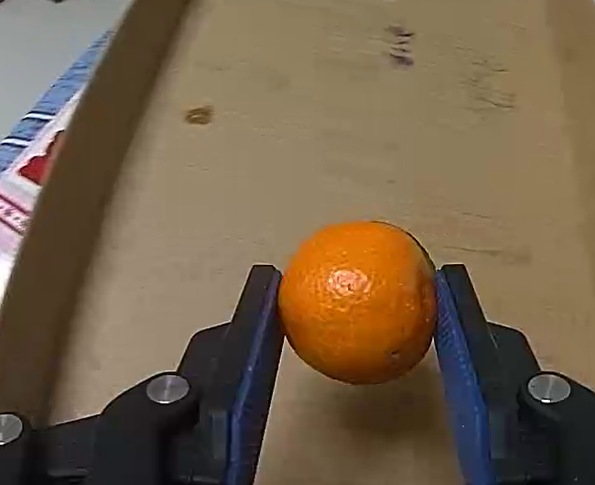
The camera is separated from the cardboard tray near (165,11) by 23 centimeters.
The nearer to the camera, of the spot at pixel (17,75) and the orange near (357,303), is the orange near (357,303).
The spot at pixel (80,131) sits 18 centimeters from the camera.
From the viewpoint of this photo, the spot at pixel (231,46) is 24 centimeters away.
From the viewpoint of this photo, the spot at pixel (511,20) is 27 centimeters away.
